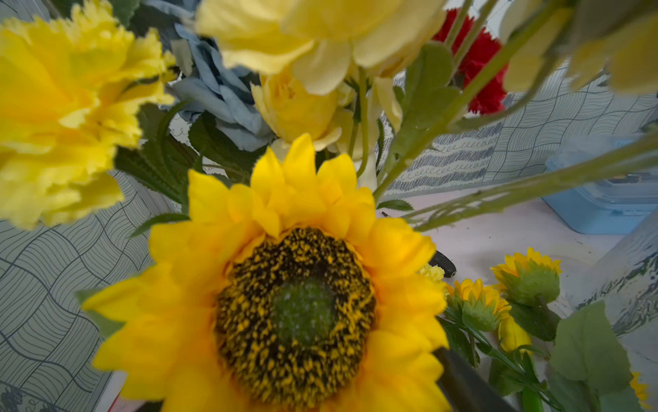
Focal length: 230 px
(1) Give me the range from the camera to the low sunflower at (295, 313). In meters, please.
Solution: 0.070 meters from the camera.
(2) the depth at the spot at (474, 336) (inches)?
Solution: Roughly 11.7 inches from the viewpoint.
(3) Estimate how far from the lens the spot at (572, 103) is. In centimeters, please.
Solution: 51.3 centimeters or so.
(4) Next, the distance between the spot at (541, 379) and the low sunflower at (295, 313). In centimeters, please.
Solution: roughly 38.9 centimeters
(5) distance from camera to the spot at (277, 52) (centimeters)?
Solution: Its depth is about 6.3 centimeters.
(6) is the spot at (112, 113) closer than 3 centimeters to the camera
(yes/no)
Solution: No.
